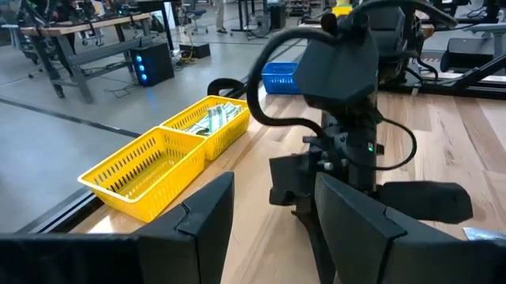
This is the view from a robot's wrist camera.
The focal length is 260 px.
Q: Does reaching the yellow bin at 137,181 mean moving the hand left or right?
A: left
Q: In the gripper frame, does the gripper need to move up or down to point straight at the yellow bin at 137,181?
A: down
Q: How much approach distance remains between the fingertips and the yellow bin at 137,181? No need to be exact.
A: 27 centimetres
